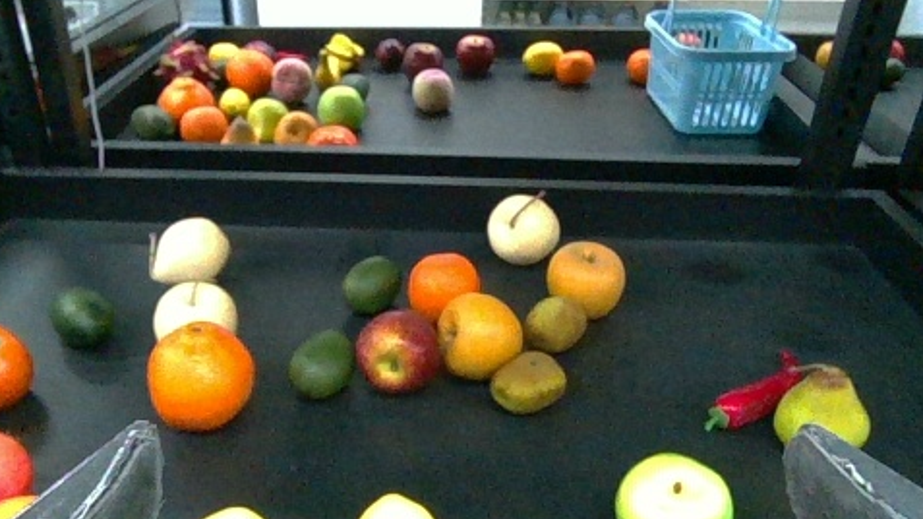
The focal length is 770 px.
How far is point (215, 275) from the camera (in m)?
0.932
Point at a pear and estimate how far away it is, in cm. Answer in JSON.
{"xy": [823, 401], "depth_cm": 65.0}
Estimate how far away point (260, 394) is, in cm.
75.7
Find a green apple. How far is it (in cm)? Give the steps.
Position in the image: (672, 502)
Endpoints: (616, 513), (732, 513)
Apparent span = 732 − 616 = 116 px
Actual span ≈ 8.2 cm
Distance from the camera = focal length × actual span / apparent span = 770 × 8.2 / 116 = 54.4 cm
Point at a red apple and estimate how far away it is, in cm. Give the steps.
Position in the image: (397, 343)
Endpoints: (389, 310), (405, 392)
Apparent span = √((405 − 389)² + (392 − 310)²) = 84 px
Actual span ≈ 8.1 cm
Distance from the camera = focal length × actual span / apparent span = 770 × 8.1 / 84 = 74.2 cm
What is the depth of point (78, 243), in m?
1.021
